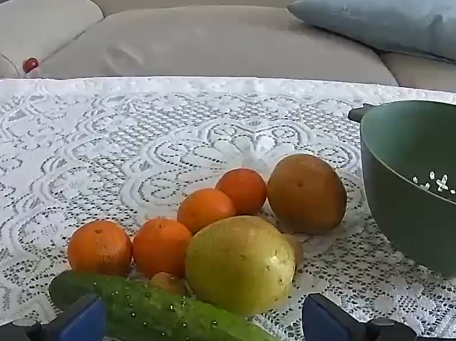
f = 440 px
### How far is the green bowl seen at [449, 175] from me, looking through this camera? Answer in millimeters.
Close to 397 mm.

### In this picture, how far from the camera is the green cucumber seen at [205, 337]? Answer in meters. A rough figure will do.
Roughly 0.23 m.

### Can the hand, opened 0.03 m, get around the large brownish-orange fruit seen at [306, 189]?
No.

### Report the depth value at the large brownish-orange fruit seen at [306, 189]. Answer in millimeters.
328 mm or so.

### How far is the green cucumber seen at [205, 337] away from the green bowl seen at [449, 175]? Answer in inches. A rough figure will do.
Straight line: 12 in.

